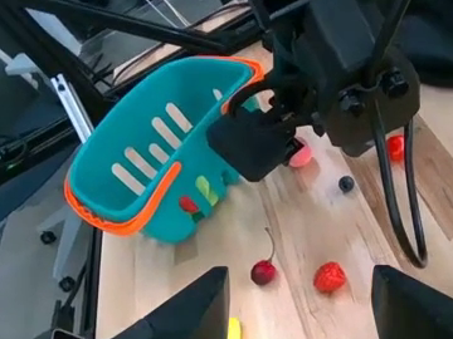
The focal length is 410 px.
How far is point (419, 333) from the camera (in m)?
0.079
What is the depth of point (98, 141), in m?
0.475
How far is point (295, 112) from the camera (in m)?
0.310
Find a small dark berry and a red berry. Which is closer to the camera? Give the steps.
Small dark berry: at (347, 181), depth ≈ 40.2 cm
Red berry: at (330, 276), depth ≈ 34.1 cm
Depths: 34.1 < 40.2
Answer: red berry
